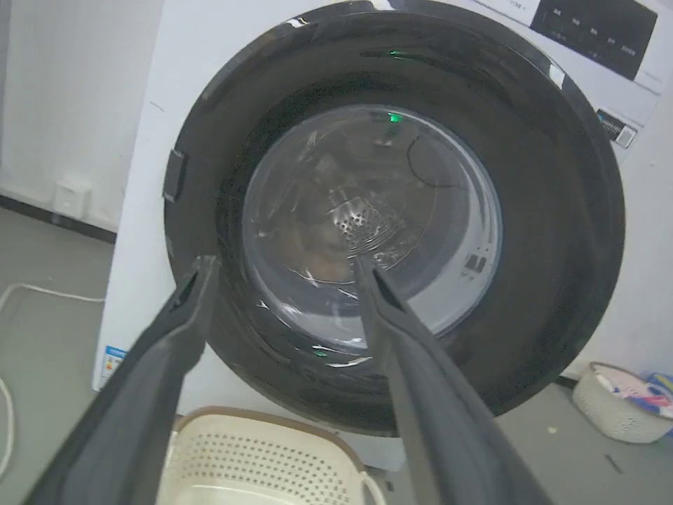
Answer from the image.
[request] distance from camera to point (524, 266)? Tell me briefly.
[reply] It's roughly 425 mm from the lens.
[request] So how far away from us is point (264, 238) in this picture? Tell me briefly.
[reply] It's about 508 mm away.
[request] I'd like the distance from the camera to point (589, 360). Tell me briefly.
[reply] That's 1355 mm.
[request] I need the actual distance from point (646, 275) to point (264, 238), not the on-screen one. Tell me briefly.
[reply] It comes to 1334 mm.
